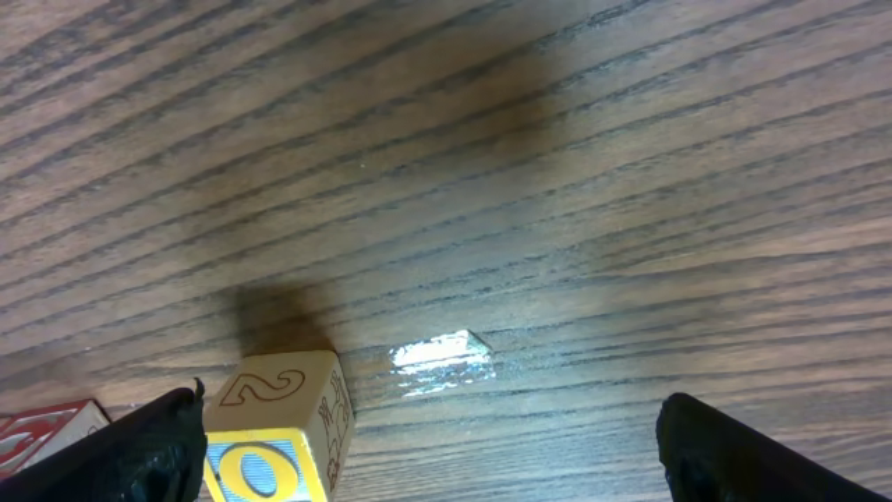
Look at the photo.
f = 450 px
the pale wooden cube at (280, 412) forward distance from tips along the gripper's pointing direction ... 1.2 centimeters
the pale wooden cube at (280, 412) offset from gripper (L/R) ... left by 3.9 centimeters
